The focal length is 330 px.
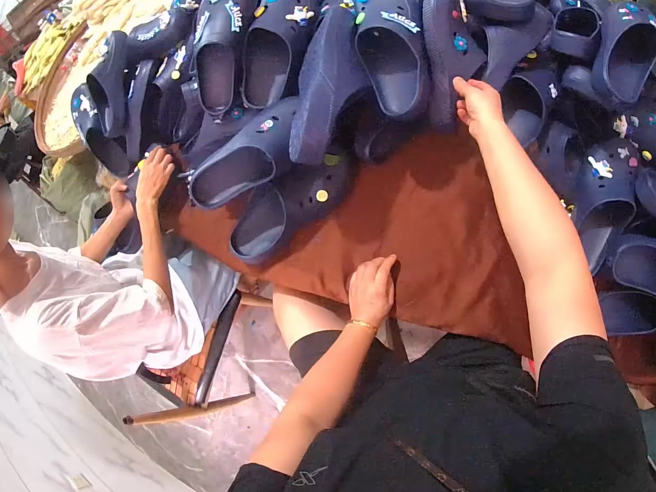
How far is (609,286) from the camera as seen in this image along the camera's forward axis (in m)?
0.438

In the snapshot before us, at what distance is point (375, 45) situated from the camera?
1.623 feet

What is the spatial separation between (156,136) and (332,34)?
1.719 feet

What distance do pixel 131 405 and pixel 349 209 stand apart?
5.268 ft

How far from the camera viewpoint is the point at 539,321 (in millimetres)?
293

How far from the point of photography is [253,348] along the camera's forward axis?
1302mm

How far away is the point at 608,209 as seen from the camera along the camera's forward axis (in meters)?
0.436

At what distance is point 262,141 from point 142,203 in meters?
0.323

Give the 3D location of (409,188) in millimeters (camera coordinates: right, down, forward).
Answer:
(152, -107, 596)

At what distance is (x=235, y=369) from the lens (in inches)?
50.21

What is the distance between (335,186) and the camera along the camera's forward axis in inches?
23.71

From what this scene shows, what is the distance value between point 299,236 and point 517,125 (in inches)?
18.85

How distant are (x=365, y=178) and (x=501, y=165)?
0.917 ft

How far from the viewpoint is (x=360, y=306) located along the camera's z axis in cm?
56.5

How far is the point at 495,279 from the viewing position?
0.541 metres

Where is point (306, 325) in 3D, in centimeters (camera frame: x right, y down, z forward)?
(-4.6, 16.7, 67.5)

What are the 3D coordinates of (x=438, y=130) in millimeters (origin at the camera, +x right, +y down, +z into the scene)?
(209, -222, 578)

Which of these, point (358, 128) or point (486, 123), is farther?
point (358, 128)

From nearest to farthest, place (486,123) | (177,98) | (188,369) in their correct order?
(486,123)
(177,98)
(188,369)

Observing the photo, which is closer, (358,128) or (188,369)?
(358,128)

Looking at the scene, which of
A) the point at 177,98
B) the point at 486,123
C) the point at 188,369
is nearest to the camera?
the point at 486,123

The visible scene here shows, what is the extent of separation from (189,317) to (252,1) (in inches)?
29.34
